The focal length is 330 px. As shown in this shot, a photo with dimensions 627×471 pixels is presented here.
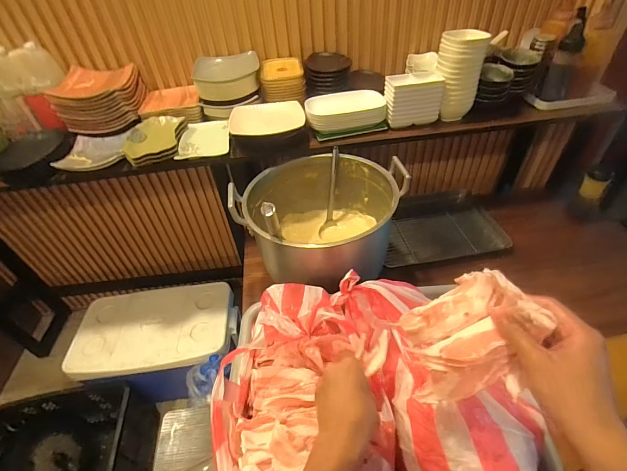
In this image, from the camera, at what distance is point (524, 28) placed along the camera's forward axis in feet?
3.61

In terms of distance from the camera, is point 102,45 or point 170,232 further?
point 102,45

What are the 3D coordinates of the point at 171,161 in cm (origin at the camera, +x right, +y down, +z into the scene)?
(-39.1, -20.4, 91.1)

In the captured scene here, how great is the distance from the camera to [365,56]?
45.46 inches

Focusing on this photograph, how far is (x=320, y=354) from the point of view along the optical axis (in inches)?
22.56

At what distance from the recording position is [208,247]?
0.98 m

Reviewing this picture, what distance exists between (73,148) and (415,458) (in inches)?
45.01

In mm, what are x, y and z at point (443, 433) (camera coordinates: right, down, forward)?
(152, 230, 386)

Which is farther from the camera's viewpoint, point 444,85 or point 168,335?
point 168,335

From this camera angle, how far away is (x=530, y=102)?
995 mm

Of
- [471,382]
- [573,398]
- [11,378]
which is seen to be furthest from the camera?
[11,378]

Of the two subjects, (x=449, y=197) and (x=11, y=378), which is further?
(x=11, y=378)

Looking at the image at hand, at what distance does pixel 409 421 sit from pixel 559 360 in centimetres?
19.5

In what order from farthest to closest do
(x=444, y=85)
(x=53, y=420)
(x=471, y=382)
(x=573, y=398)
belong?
(x=53, y=420)
(x=444, y=85)
(x=471, y=382)
(x=573, y=398)

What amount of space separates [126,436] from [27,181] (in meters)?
0.96

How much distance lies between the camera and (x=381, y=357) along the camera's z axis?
0.44 m

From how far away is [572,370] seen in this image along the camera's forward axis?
286mm

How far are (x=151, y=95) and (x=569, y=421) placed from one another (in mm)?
1283

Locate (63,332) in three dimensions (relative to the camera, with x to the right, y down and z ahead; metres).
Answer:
(-1.412, 0.547, 1.868)

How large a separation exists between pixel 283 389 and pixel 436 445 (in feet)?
0.78

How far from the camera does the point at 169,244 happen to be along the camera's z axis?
948 mm

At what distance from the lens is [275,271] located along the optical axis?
2.805 feet

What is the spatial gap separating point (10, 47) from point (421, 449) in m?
1.48
